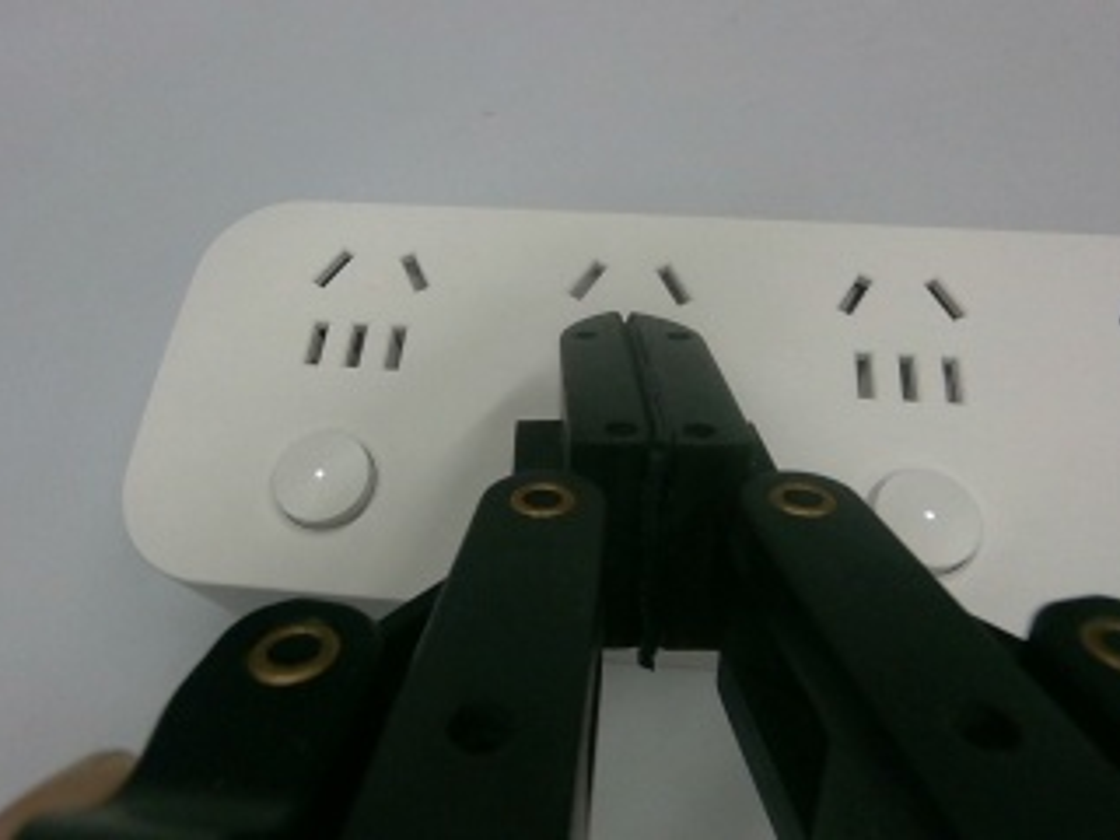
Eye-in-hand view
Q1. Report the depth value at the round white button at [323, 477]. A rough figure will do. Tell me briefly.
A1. It's about 11 centimeters away.

